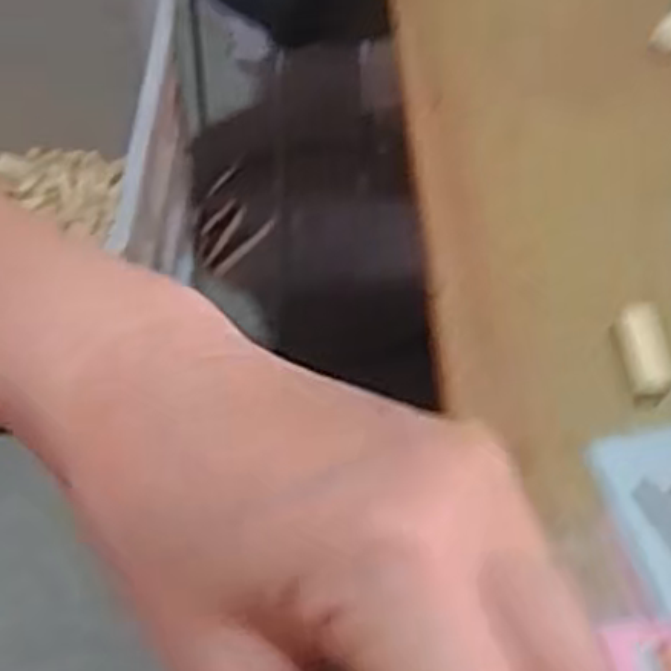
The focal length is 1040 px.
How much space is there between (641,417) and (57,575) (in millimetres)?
894

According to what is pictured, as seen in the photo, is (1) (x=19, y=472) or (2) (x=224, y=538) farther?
(1) (x=19, y=472)

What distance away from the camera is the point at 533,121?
0.417m

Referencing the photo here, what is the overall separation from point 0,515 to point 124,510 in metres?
1.012

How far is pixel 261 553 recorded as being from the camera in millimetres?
170

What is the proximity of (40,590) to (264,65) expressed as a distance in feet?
2.683

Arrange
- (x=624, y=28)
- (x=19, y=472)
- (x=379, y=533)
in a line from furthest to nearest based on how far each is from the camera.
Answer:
1. (x=19, y=472)
2. (x=624, y=28)
3. (x=379, y=533)

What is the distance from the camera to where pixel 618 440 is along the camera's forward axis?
326mm

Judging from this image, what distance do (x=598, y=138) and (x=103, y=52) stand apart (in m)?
0.948

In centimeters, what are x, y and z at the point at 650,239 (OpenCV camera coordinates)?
(11.2, -3.3, 38.3)

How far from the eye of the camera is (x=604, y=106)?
0.422 meters

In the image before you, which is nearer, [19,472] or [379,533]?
[379,533]

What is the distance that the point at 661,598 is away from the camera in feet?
0.964

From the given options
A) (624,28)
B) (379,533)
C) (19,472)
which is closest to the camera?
(379,533)

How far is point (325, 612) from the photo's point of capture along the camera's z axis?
165mm

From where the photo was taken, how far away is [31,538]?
111.4 cm

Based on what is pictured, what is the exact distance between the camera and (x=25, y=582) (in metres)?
1.096

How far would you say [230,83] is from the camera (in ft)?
5.117

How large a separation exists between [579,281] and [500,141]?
7.1 cm

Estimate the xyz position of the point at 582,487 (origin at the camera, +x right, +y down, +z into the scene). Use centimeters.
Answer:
(7.4, 4.7, 31.5)

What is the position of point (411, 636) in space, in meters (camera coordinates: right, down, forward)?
(0.012, 0.048, 0.161)
